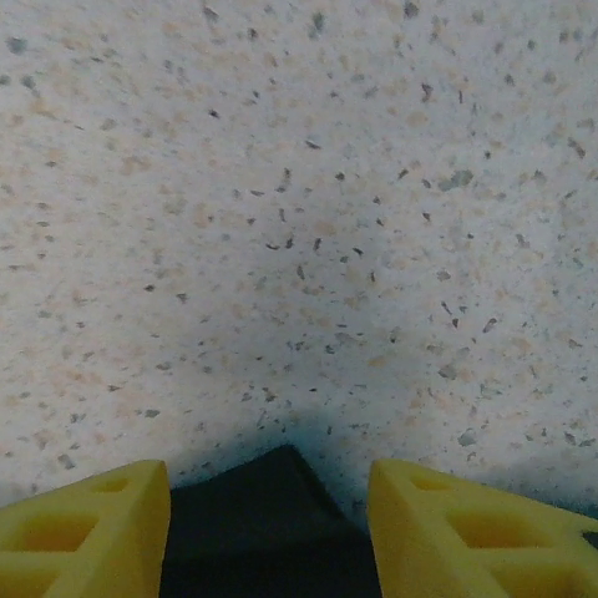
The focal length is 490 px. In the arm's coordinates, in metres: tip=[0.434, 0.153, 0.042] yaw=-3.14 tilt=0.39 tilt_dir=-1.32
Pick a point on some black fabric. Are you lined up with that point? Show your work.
Black fabric: pixel (261, 530)
Going straight down, the gripper lands at: (279, 433)
Gap right in the image ≈ -0.004 m
Gap up in the image ≈ -0.022 m
Image right, in the arm's axes = (cos(yaw), sin(yaw)) = (cos(-3.14), sin(-3.14)) = (-1.000, -0.002)
Image up, in the arm's axes = (-sin(yaw), cos(yaw)) = (0.002, -1.000)
Move = gap right * image right + gap up * image up = -0.004 * (-1.000, -0.002) + (-0.022) * (0.002, -1.000) = (0.004, 0.022) m
New position = tip + move = (0.434, 0.153) + (0.004, 0.022) = (0.438, 0.175) m
Distance to move = sqrt(0.004^2 + 0.022^2) = 0.022 m
Lined up (within 0.02 m)? 0.022 >= 0.02, so no
